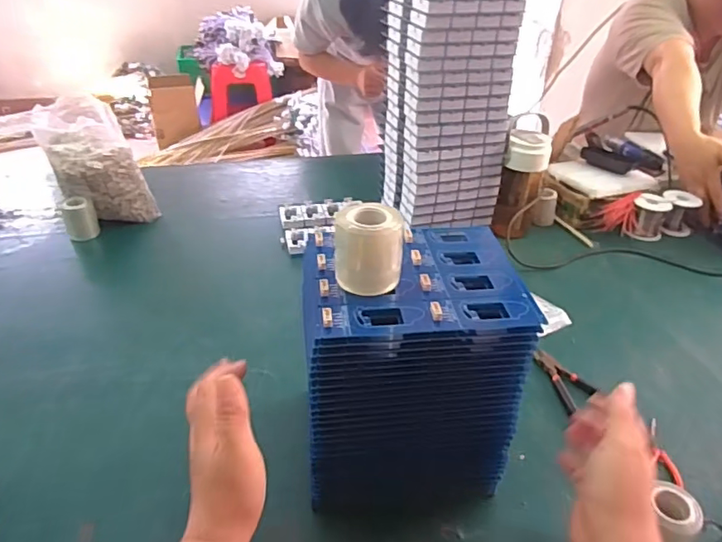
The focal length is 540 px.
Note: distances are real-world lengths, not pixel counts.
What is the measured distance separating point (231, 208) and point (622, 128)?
3.415 ft

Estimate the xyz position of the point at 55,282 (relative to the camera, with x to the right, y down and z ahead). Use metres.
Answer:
(-0.510, 0.018, 0.904)

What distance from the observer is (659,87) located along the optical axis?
112.4 cm

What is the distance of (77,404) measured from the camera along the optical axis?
2.141 ft

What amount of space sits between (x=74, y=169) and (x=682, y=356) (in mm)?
992

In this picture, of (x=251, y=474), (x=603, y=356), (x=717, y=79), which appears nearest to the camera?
(x=251, y=474)

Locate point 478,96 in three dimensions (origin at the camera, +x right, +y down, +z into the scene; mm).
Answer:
(185, -275, 853)

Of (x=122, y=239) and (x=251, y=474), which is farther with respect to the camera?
(x=122, y=239)

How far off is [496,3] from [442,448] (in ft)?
2.04

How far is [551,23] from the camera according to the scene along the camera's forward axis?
2394 millimetres

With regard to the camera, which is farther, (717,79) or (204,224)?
(717,79)

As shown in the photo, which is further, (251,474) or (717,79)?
(717,79)

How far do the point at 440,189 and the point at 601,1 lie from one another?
1934 millimetres

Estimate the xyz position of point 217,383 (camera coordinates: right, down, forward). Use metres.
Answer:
(-0.108, 0.085, 0.410)

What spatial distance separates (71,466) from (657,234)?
1011 millimetres

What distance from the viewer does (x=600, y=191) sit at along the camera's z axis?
99.3cm

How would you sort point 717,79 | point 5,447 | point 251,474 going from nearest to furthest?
1. point 251,474
2. point 5,447
3. point 717,79

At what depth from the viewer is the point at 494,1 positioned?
777mm

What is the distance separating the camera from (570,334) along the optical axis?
786 mm

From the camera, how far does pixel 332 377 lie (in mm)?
466

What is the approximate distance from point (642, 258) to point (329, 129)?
1.19 meters

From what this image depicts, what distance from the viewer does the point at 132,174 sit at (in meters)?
0.96

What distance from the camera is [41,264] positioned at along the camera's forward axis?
3.028 feet
